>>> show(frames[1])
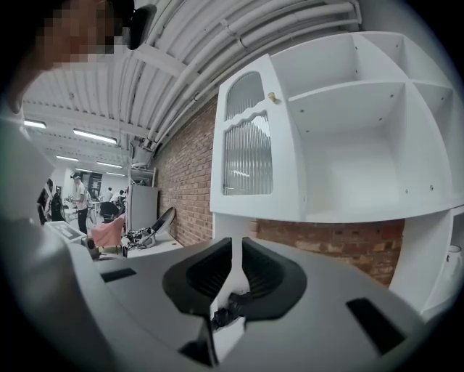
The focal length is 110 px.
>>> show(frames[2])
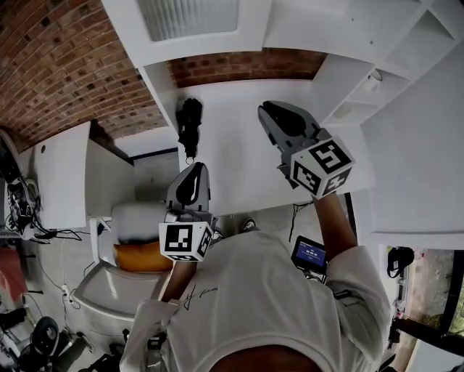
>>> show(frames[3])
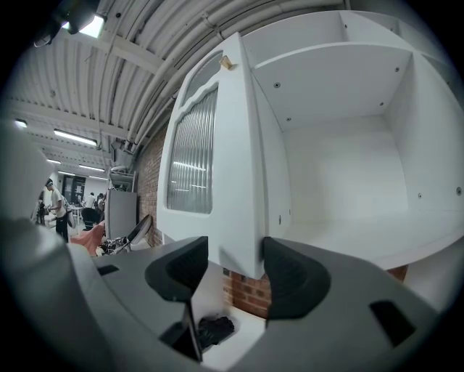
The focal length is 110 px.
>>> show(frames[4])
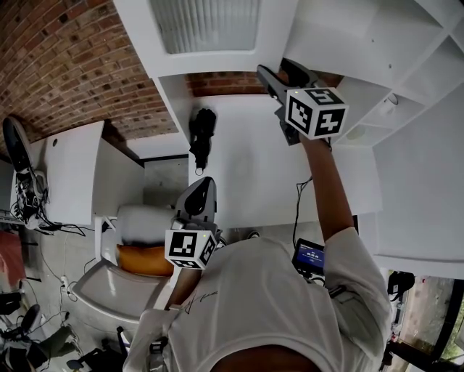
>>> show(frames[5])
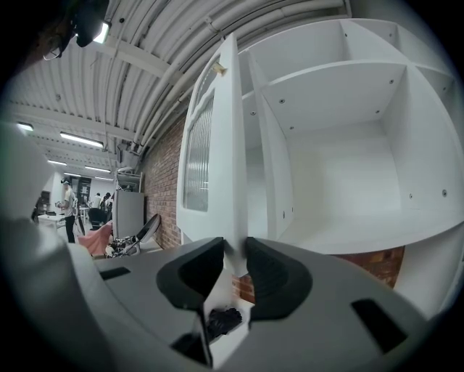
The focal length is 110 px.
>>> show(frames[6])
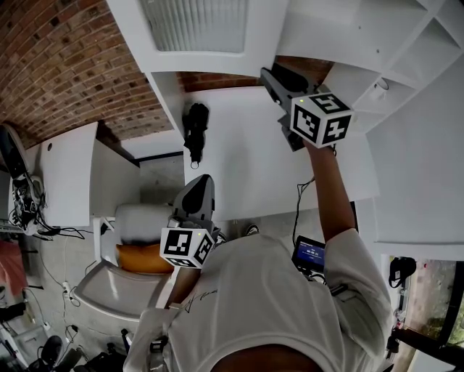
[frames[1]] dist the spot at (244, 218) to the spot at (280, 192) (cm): 34.1
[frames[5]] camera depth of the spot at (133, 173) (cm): 206.0
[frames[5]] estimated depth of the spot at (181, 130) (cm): 119.3
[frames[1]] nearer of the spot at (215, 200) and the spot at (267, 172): spot at (267, 172)
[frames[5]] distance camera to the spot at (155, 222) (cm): 115.7
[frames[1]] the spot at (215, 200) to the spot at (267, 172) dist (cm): 20.9
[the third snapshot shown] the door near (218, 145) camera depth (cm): 13.2
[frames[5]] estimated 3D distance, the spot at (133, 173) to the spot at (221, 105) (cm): 304.6
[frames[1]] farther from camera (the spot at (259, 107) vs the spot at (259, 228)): spot at (259, 228)
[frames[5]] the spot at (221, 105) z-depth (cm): 13.7
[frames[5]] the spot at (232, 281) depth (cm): 52.0
